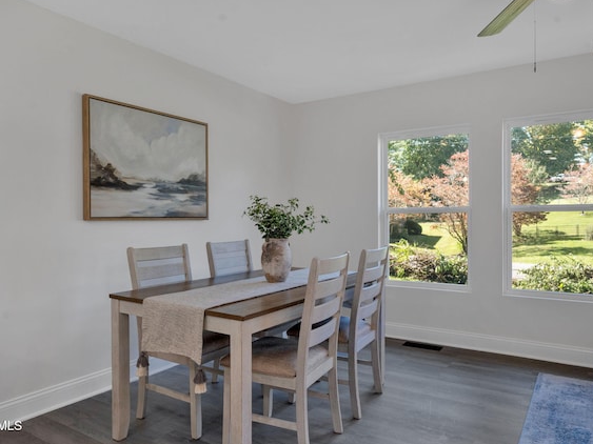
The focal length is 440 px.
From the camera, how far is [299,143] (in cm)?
496

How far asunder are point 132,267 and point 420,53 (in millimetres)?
2654

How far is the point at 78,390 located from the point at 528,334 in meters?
3.50

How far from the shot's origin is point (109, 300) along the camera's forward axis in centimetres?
312

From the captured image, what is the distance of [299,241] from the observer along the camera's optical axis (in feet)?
16.3

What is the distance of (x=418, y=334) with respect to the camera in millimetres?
4190

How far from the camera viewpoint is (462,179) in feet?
13.3

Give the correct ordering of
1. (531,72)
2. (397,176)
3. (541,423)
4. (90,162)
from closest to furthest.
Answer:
(541,423), (90,162), (531,72), (397,176)

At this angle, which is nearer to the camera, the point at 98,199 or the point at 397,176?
the point at 98,199

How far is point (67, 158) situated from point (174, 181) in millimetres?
852

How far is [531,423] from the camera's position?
8.23ft

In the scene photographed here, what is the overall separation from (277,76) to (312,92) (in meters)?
0.60

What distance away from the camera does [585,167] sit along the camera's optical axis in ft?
11.6

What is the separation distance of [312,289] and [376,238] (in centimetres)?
252

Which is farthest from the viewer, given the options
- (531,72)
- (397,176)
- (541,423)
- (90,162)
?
(397,176)

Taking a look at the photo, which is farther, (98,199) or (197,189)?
(197,189)

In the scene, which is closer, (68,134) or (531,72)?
(68,134)

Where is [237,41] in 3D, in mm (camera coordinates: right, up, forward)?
(-434, 1332, 3230)

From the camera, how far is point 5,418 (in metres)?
2.53

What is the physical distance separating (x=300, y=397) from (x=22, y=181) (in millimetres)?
2046

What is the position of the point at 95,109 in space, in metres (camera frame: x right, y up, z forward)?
(-1.36, 0.76, 2.99)

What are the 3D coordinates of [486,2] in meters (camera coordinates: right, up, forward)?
(1.14, 1.32, 2.61)

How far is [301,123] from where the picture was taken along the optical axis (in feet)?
16.3
